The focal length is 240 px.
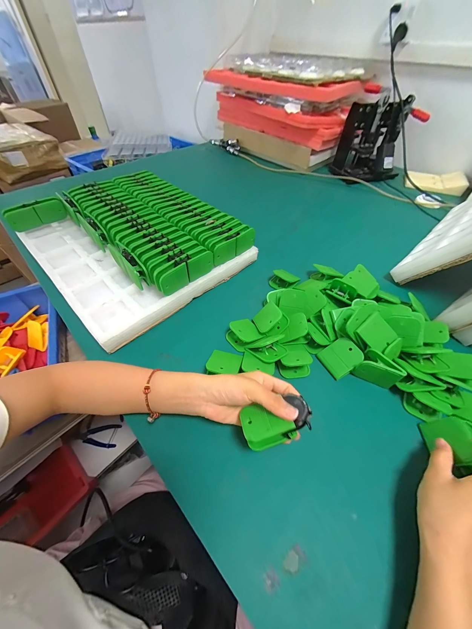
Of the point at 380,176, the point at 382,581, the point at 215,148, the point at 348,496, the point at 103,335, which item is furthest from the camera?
the point at 215,148

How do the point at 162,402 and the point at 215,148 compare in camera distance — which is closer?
the point at 162,402

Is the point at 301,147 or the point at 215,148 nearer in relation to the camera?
the point at 301,147

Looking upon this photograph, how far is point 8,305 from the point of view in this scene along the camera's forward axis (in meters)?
0.480

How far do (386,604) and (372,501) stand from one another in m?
0.076

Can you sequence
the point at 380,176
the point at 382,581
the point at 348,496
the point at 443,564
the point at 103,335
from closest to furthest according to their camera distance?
the point at 443,564 → the point at 382,581 → the point at 348,496 → the point at 103,335 → the point at 380,176

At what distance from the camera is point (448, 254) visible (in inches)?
15.98

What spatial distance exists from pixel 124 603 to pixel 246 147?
1197 mm

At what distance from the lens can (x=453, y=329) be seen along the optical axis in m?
0.395

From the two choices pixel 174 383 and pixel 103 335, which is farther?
pixel 103 335

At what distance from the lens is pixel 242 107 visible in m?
0.872

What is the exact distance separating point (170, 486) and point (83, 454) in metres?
0.490

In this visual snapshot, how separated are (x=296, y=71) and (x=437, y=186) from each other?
0.593 meters

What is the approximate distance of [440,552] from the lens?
205 millimetres

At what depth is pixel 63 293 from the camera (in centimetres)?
41.4

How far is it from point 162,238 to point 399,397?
0.470 m

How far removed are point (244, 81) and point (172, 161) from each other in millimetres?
364

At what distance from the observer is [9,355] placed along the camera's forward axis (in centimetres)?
41.3

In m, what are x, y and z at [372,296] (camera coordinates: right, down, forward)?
(0.244, -0.033, 0.424)

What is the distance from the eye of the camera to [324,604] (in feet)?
0.717

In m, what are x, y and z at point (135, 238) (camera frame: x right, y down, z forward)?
(-0.189, -0.143, 0.444)

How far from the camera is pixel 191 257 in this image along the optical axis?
0.412 m

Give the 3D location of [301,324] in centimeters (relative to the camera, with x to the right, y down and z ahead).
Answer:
(10.6, 1.6, 38.5)
